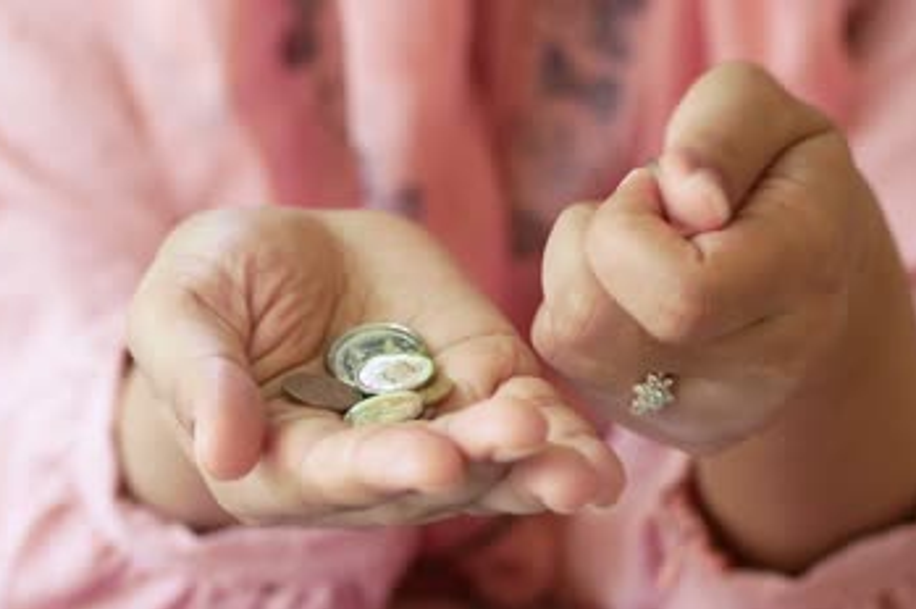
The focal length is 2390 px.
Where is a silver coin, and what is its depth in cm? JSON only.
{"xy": [371, 347], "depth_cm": 58.6}
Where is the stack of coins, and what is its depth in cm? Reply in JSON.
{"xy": [374, 376], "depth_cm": 57.0}
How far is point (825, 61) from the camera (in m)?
0.822
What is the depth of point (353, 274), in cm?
62.4
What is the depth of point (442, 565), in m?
0.874
